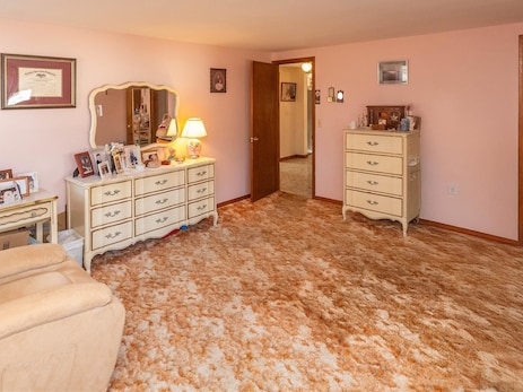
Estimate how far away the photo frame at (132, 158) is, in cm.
386.1
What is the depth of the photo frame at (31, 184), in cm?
319.3
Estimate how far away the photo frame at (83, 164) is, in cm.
355.9
